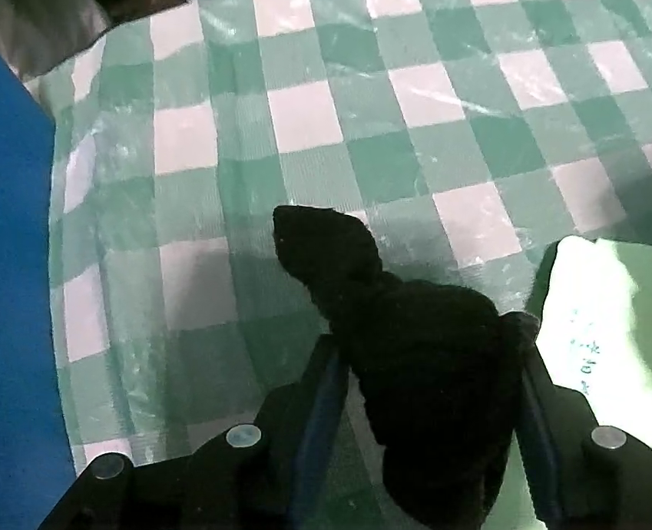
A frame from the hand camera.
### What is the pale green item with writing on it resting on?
A checkered cloth

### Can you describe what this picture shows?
A dark gripper holds a bunched-up black fabric item over a green and white checkered covering, with a pale green item on the right and a blue surface on the left.

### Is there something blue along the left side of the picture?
Yes, there is a blue surface along the left edge.

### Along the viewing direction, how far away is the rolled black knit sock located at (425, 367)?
About 98 millimeters.

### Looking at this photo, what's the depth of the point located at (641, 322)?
About 168 millimeters.

